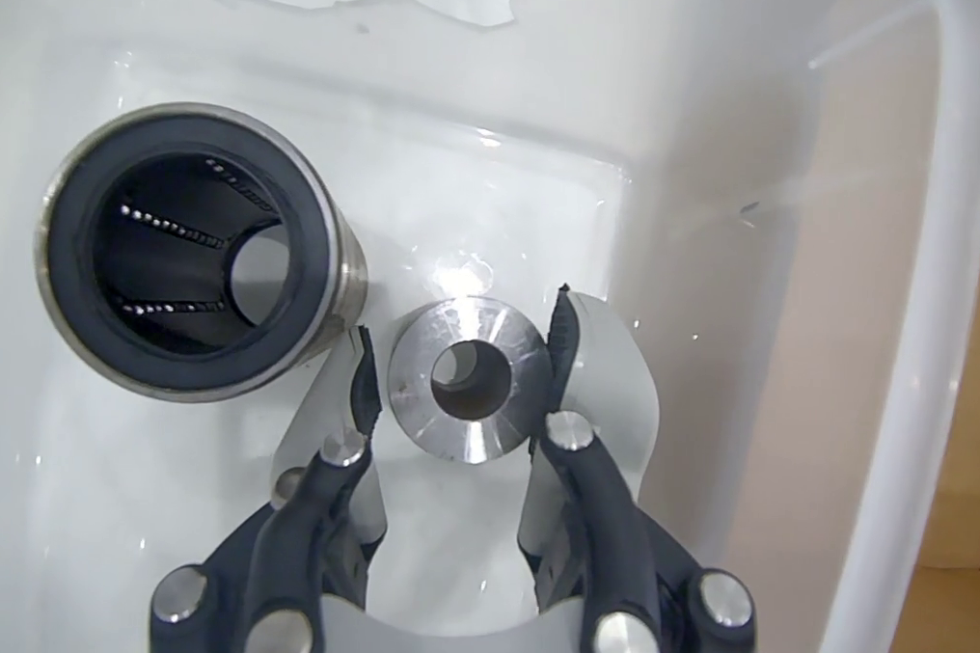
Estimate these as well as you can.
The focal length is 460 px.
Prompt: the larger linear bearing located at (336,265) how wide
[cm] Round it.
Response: It measures about 5 cm.

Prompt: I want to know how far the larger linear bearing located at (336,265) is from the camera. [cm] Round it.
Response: Its depth is about 8 cm.

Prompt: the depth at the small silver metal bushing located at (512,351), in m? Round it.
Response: It's 0.10 m away.

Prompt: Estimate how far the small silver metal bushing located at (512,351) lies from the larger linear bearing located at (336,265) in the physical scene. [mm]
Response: Around 42 mm, point to point.

